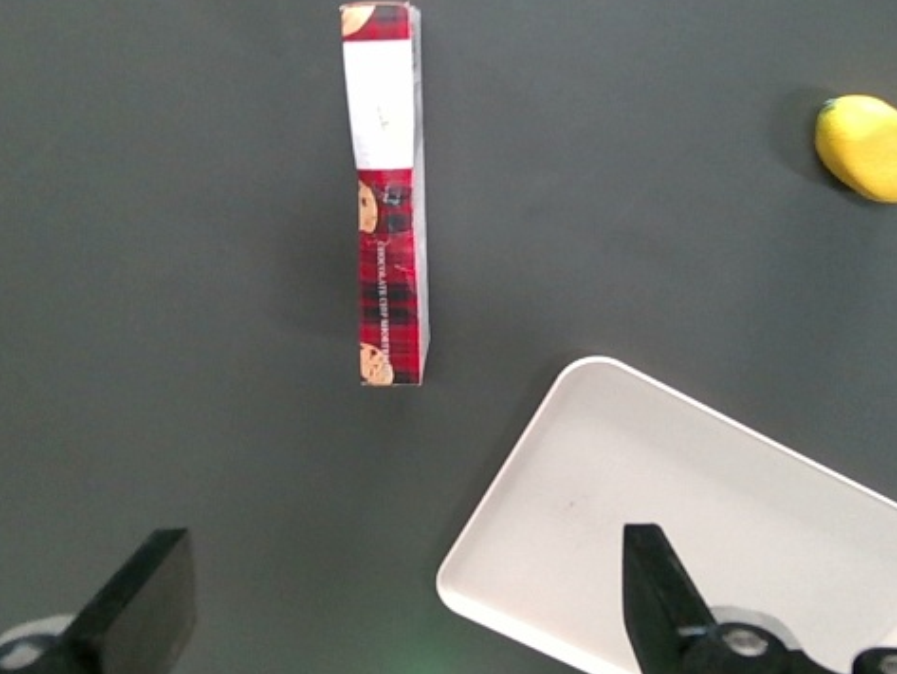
Question: Homework: in the wrist camera image, how far above or below the gripper axis is the lemon at pixel (873, 145), in millimetres? Leave out the unit. Positive means up.
Answer: +94

Question: To reach the cookie box at pixel (387, 188), how far do I go left or right, up or down, forward or back, in millimetres? Leave out the unit. Use signs: + is left and up and forward.
Answer: (+28, +67, +298)

Question: Please say whether the lemon at pixel (873, 145) lies to the right of the robot's hand. Reply YES or NO.
Answer: YES

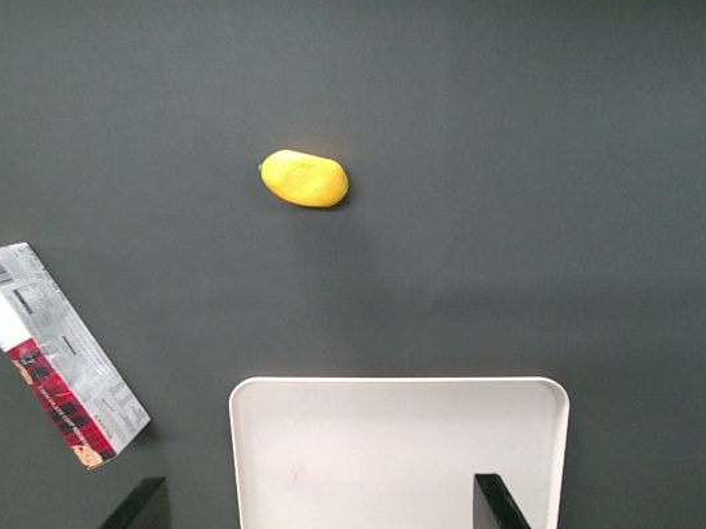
Question: Please say whether the red cookie box at pixel (47, 355) lies to the right of the robot's hand. Reply YES or NO.
Answer: NO

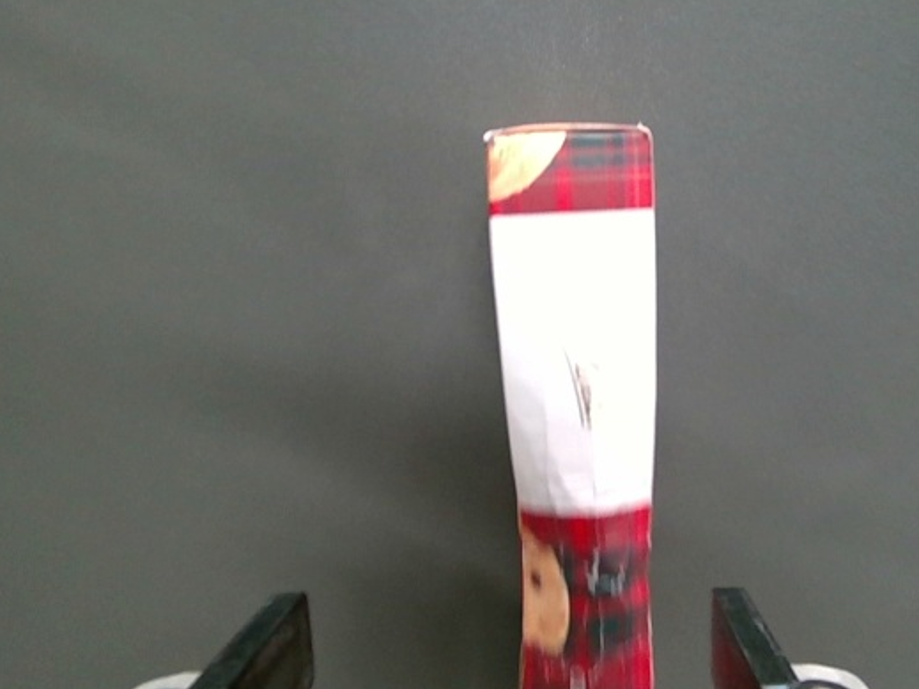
Question: Please say whether the red cookie box at pixel (574, 470) lies to the right of the robot's hand. Reply YES or NO.
Answer: YES

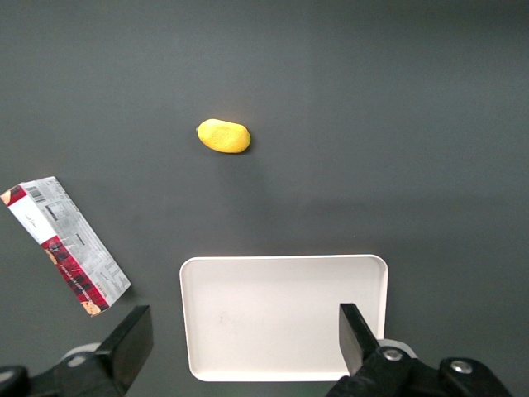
Question: Please say whether the tray at pixel (281, 289) lies to the right of the robot's hand. Reply YES or NO.
Answer: YES

